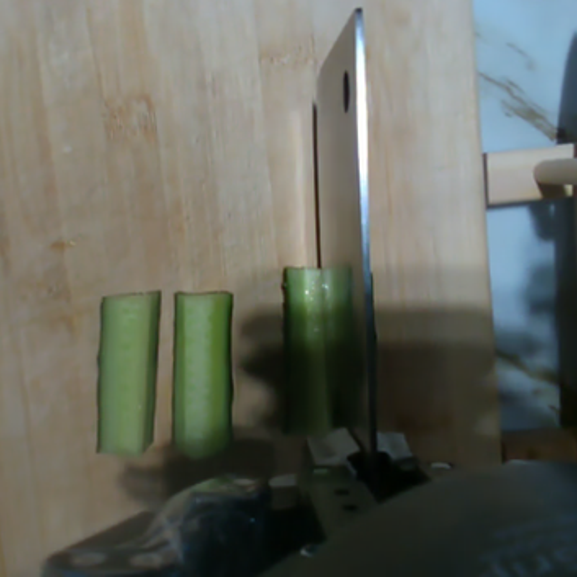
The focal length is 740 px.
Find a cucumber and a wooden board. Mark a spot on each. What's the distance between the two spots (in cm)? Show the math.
Cucumber: pixel (129, 313), depth ≈ 27.3 cm
Wooden board: pixel (76, 121), depth ≈ 27.3 cm
Difference in the image plane ≈ 7.3 cm
Depth difference = 27.3 − 27.3 = 0.0 cm
Total distance = √(difference in the image plane² + depth difference²) = √(7.3² + 0.0²) = 7.3 cm
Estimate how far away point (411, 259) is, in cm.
27.6
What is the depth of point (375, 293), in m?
0.28
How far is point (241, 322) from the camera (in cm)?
28.0
